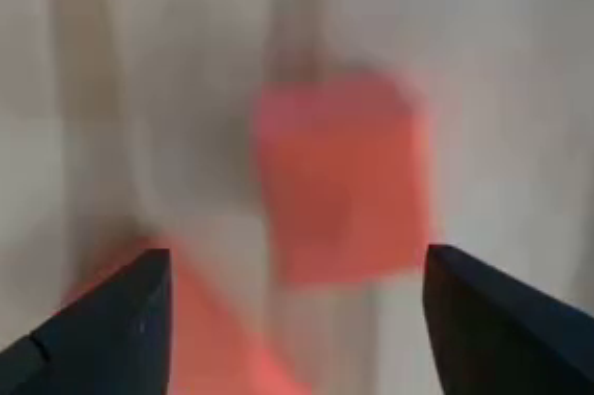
[request] Could you tell me whether the red-orange block at [337, 128] would fit into a gap 7 cm wide? True or false?
[reply] true
[request] Distance of the red-orange block at [337, 128] from the lens?
[reply] 12.0 cm
